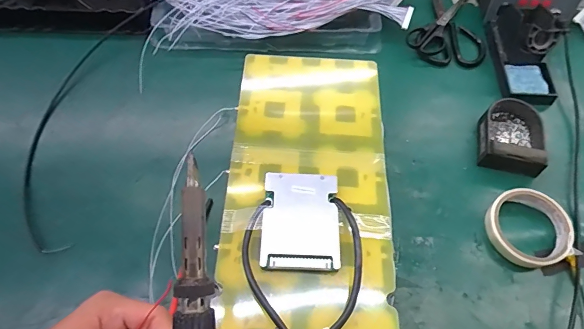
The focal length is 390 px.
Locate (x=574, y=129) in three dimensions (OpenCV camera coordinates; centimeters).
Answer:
(39.0, -4.8, 54.0)

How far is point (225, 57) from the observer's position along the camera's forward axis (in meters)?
0.600

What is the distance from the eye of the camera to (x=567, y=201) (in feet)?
1.650

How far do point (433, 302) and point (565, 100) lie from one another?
363 mm

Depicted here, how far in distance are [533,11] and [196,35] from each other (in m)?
0.506

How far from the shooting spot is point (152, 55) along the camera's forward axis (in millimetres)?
559

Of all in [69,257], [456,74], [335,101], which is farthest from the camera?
[456,74]

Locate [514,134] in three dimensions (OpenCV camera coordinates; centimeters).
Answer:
(30.3, -4.1, 53.4)

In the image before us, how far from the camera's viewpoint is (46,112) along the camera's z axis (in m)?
0.521

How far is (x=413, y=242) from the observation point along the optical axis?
46.5cm

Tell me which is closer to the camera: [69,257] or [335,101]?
[335,101]

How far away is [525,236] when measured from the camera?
0.465 metres

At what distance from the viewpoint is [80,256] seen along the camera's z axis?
0.448 m

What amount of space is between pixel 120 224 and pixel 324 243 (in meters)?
0.262

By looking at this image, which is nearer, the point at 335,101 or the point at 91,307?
the point at 91,307

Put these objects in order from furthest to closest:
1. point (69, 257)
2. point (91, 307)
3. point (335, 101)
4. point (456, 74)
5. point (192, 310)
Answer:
point (456, 74)
point (69, 257)
point (335, 101)
point (91, 307)
point (192, 310)

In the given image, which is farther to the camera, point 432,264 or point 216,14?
point 216,14

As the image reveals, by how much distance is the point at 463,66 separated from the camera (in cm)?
60.5

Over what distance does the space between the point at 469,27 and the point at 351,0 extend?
20.7 centimetres

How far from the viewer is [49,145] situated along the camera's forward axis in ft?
1.638

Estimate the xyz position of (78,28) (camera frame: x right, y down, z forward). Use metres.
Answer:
(-0.339, -0.216, 0.623)

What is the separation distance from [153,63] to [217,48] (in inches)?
3.91

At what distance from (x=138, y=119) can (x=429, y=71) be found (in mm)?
440
